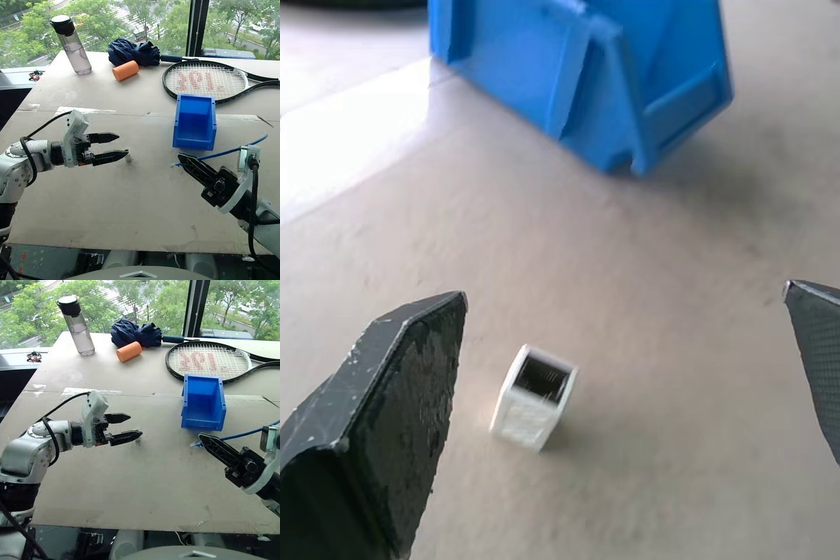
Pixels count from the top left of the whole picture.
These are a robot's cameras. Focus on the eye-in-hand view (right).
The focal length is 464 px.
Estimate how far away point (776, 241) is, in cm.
26.1
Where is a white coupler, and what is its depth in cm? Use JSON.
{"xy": [534, 397], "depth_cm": 13.1}
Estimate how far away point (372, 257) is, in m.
0.19
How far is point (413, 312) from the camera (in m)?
0.08
